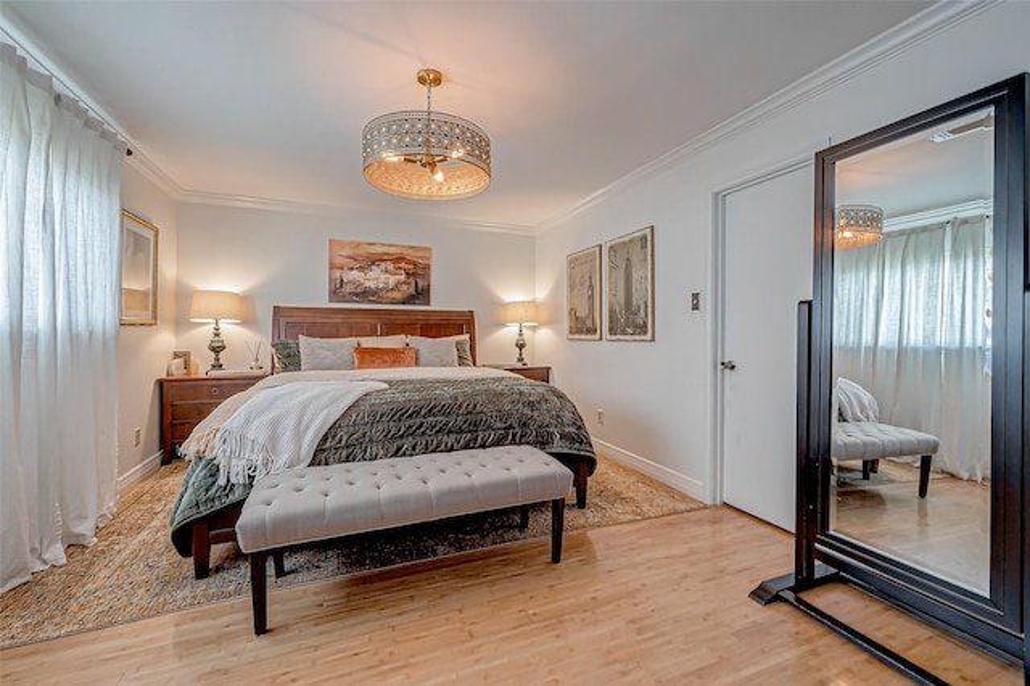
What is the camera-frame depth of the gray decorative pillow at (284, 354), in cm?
400.0
